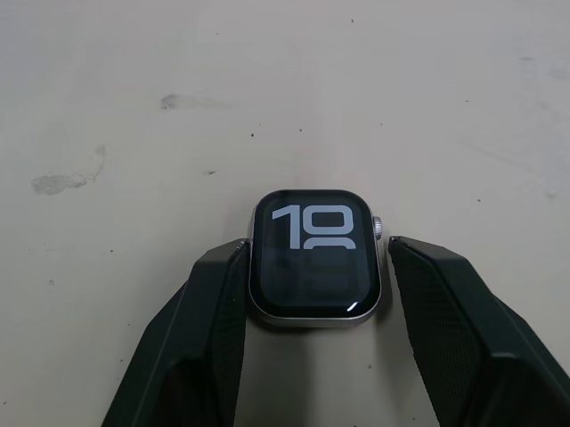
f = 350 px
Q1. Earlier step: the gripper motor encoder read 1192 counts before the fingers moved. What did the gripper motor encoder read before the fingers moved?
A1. The gripper motor encoder read 1192 counts.

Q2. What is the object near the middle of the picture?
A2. A smartwatch without a strap

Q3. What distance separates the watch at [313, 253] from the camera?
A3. 9.2 centimeters

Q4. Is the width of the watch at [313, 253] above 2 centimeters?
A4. Yes

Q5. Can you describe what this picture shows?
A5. A smartwatch face with no strap sits between two black gripper fingers on a scuffed, speckled white surface.

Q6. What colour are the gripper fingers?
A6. Black

